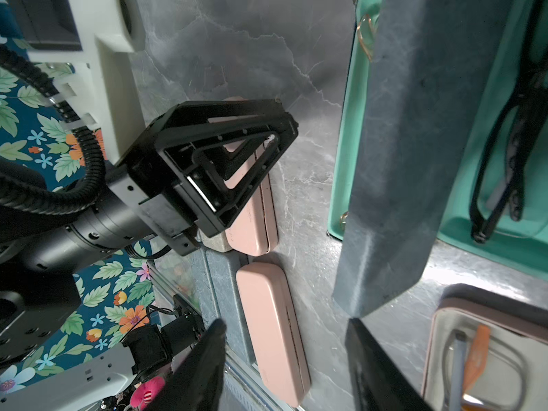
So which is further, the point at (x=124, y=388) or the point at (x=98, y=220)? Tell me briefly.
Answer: The point at (x=124, y=388).
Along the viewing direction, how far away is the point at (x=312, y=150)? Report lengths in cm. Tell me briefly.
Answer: 21.3 cm.
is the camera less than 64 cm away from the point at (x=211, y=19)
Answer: yep
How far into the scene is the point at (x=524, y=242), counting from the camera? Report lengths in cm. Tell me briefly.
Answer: Estimated at 12.3 cm.
